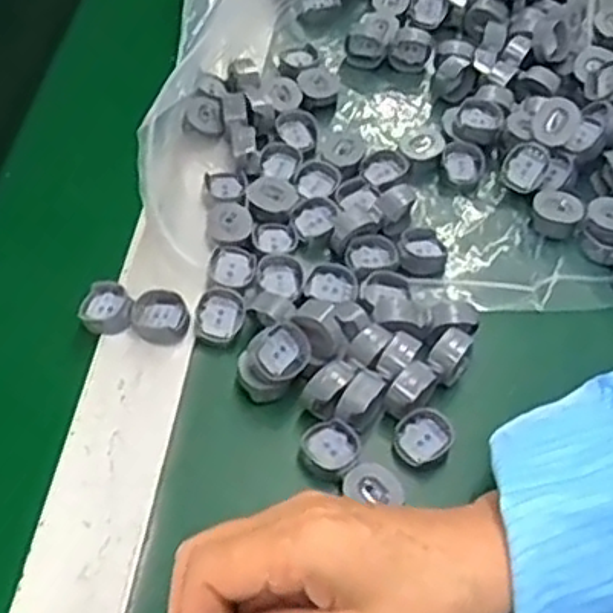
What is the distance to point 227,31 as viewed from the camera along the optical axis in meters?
0.576

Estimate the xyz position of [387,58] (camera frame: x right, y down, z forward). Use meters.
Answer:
(0.054, -0.164, 0.574)

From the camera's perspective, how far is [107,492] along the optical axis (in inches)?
15.76

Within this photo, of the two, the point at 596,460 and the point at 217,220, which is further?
the point at 217,220

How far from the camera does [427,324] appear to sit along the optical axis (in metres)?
0.440

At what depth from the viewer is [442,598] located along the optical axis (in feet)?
1.022

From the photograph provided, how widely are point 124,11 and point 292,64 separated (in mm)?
120

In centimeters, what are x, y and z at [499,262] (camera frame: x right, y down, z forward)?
(10.8, -2.5, 48.4)

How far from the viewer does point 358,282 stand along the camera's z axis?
46.4 cm

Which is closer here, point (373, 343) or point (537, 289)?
point (373, 343)

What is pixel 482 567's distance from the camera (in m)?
0.317

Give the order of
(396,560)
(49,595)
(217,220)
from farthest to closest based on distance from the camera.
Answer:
(217,220) → (49,595) → (396,560)

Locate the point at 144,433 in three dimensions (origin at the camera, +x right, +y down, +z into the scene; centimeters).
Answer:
(-7.9, 6.2, 42.0)

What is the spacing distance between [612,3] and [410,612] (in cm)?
47.0

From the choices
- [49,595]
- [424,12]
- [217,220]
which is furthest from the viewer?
[424,12]

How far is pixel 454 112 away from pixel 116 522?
312 millimetres

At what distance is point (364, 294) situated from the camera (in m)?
0.464

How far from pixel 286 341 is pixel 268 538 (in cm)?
12.5

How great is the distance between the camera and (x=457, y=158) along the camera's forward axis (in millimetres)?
524

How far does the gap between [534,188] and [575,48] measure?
12.0 cm

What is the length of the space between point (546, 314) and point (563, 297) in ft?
0.048

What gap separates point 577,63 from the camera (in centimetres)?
55.6

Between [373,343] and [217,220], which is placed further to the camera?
[217,220]
